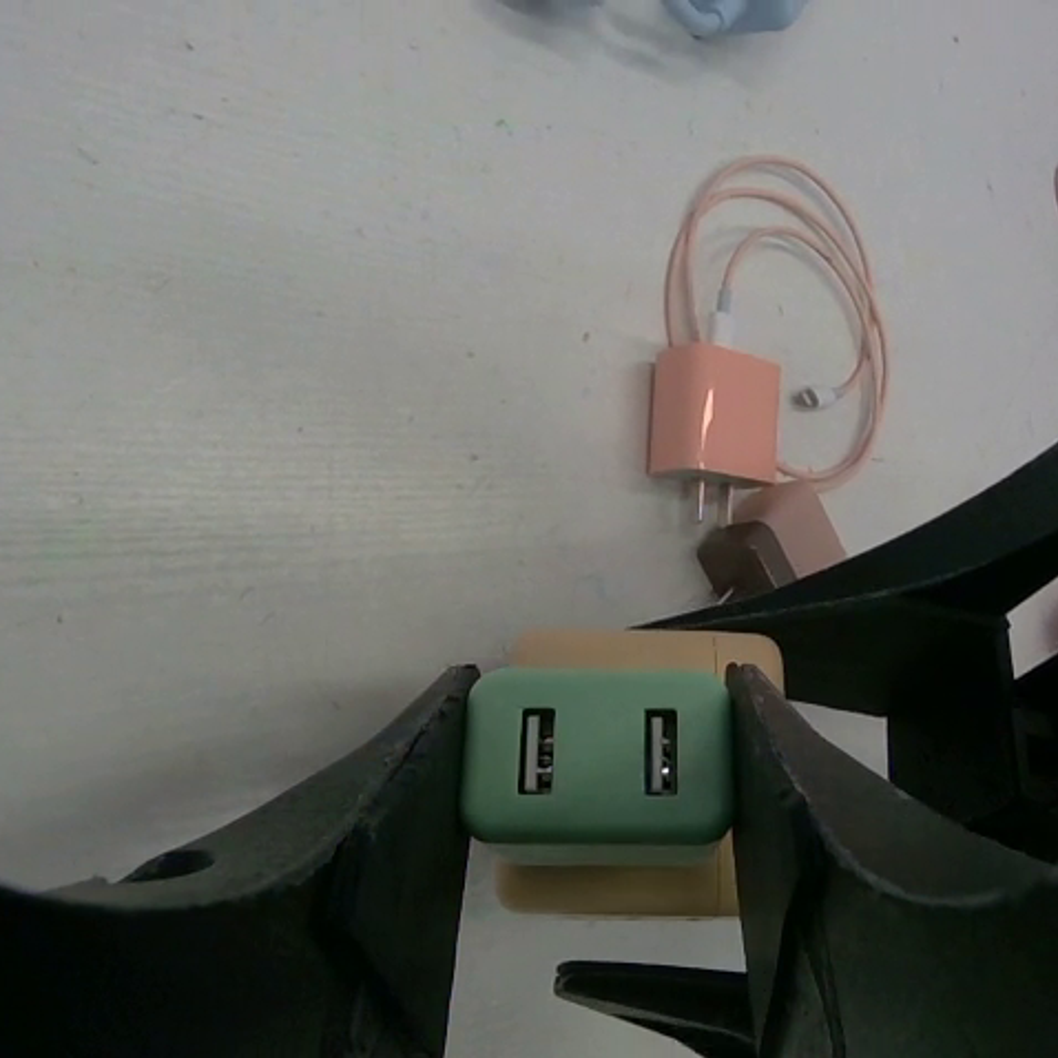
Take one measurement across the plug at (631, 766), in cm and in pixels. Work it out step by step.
Physical span ≈ 3.8 cm
Edge pixels: (465, 766), (729, 766)
Span in the image = 729 - 465 = 264 px
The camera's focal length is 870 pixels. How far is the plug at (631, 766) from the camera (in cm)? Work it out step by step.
Distance from the camera = focal length · physical span / span in the image = 870 · 3.8 / 264 = 12.5 cm
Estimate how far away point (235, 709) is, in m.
0.20
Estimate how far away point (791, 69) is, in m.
0.37
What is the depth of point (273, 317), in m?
0.22
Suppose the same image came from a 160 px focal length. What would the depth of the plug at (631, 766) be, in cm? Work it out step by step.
Distance from the camera = focal length · physical span / span in the image = 160 · 3.8 / 264 = 2.3 cm
